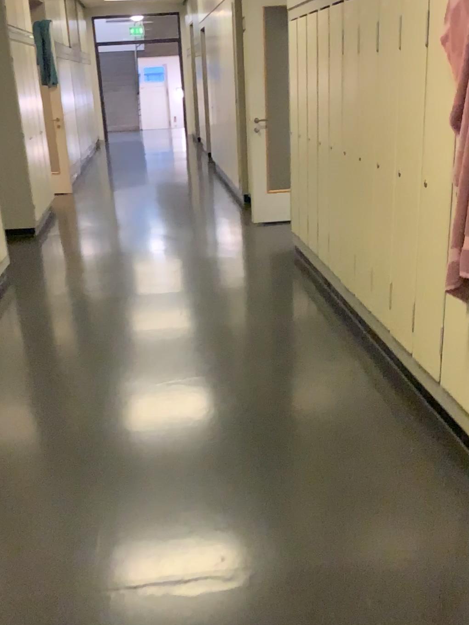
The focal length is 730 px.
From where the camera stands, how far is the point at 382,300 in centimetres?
370

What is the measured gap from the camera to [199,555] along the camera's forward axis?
2308 millimetres

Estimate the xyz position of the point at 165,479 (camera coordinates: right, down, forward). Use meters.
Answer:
(-0.26, 0.64, 2.77)

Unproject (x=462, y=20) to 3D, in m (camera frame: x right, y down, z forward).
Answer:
(0.75, -0.96, 2.48)

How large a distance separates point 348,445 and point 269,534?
710 mm

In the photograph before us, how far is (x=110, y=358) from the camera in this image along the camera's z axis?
13.1ft

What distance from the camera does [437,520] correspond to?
2441mm

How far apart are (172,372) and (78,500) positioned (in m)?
1.21

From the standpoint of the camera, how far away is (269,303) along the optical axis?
4.78 metres

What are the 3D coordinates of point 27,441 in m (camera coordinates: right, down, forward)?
(-0.90, 0.56, 3.13)

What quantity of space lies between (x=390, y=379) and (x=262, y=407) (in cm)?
69

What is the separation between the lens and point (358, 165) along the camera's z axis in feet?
13.0

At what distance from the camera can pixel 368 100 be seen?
3.71m

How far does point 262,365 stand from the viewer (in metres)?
3.82

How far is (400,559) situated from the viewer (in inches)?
88.6
